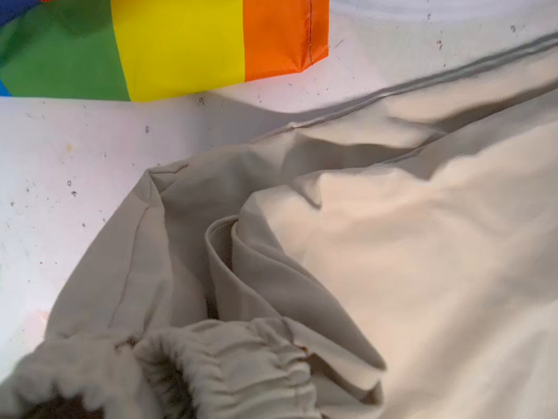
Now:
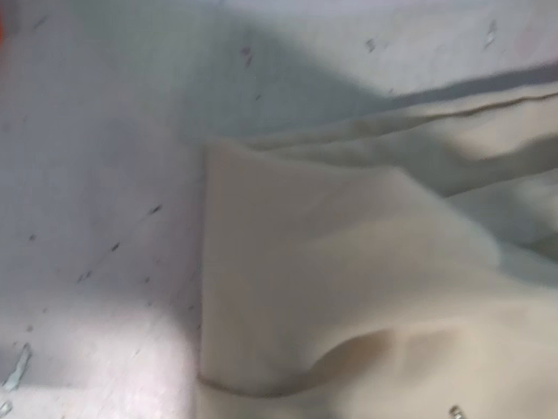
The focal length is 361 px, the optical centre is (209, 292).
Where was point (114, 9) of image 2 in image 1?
[375, 31]
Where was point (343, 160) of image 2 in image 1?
[493, 95]
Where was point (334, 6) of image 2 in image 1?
[492, 10]
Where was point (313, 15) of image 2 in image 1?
[479, 17]
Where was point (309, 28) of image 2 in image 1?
[476, 24]
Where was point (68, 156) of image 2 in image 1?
[344, 105]
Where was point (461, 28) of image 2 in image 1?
out of view
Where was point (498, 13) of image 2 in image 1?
out of view
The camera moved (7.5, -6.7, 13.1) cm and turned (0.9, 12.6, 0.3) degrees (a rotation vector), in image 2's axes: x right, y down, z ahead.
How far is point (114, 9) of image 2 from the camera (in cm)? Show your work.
Same point in image 1: (375, 31)
Lens distortion: small, but non-square pixels can throw off triangulation
Depth ≈ 10.1 cm
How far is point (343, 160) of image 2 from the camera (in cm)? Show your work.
Same point in image 1: (493, 95)
Lens distortion: small, but non-square pixels can throw off triangulation
Depth ≈ 12.3 cm
